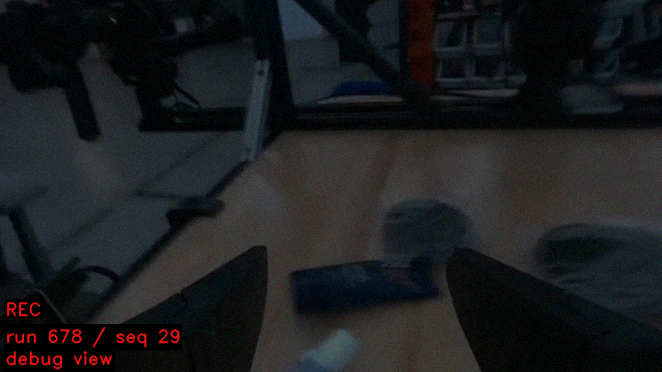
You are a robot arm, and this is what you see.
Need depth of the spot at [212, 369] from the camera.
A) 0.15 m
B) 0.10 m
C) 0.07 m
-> C
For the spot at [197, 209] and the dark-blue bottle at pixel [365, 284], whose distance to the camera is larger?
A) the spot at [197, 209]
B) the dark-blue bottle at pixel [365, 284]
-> A
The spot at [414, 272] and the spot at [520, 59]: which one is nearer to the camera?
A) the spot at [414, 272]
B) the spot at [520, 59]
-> A
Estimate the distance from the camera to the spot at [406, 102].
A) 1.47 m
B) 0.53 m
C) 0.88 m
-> B
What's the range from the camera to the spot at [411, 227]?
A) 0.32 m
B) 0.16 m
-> A
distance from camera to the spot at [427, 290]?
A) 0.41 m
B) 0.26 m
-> B
